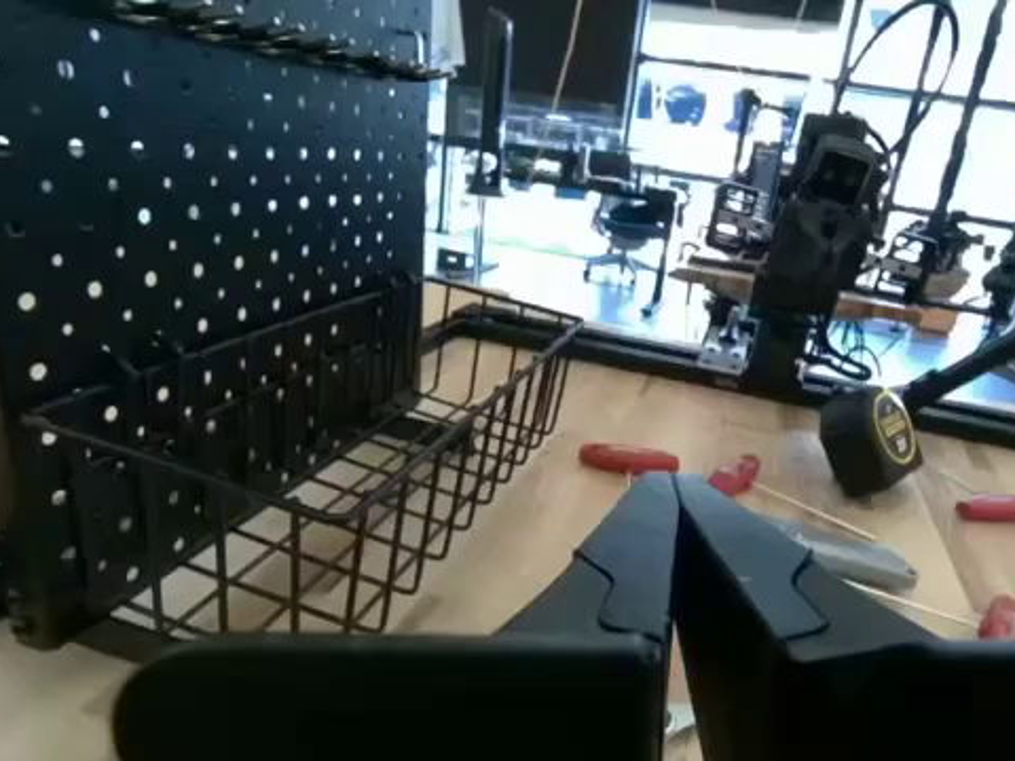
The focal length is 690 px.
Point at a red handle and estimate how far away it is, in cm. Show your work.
Position in the image: (616, 457)
Opposite edges: (580, 458), (675, 458)
Size in pixels = 675 - 580 = 95 px
Actual size ~ 6.4 cm
Depth = focal length * actual size / size in pixels = 690 * 6.4 / 95 = 46.5 cm
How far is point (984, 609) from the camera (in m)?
0.370
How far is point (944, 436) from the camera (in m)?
0.603
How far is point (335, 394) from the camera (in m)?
0.431
